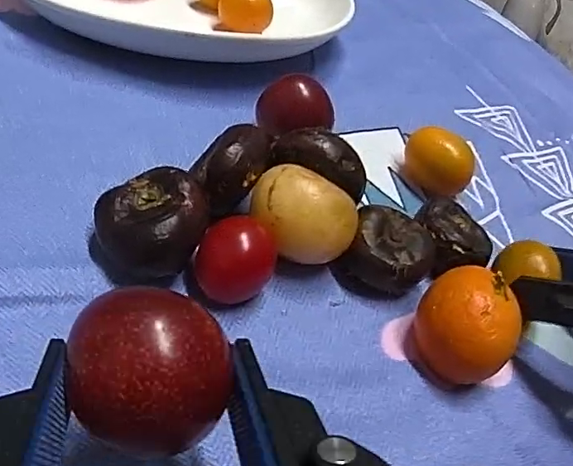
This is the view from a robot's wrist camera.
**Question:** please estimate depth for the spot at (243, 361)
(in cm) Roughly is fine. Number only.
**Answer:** 11

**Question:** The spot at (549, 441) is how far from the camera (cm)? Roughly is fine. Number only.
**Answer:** 18

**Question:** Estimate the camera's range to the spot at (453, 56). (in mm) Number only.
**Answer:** 434

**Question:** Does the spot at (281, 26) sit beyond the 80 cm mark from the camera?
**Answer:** No

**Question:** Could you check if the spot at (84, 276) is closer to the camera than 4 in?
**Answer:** No

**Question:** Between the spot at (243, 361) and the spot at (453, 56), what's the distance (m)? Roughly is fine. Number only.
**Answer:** 0.41

